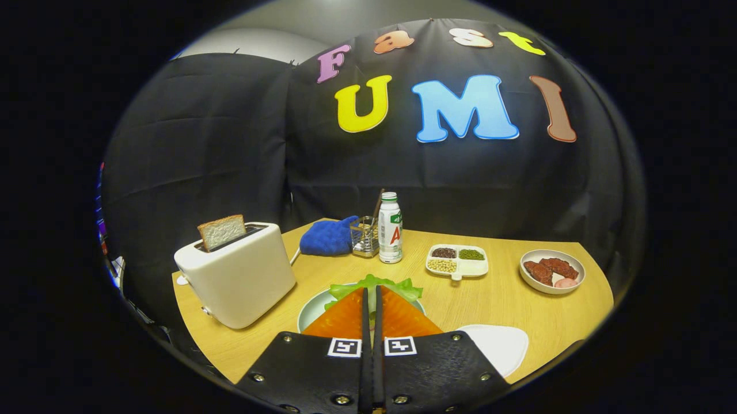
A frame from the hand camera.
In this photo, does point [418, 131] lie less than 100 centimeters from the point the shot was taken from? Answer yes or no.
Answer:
Yes
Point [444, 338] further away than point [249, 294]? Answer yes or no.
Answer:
No
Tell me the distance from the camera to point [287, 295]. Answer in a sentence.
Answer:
Point [287, 295] sits about 34.5 centimeters away.
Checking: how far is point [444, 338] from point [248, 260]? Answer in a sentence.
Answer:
They're about 29.8 centimeters apart.
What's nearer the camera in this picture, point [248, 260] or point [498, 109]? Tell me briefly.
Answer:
Point [248, 260], by the look of it.
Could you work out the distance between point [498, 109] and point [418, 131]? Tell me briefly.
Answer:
30.5 centimeters or so.
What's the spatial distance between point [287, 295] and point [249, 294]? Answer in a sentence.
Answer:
It comes to 12.0 centimeters.
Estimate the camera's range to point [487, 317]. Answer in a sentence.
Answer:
Point [487, 317] sits about 23.8 centimeters away.
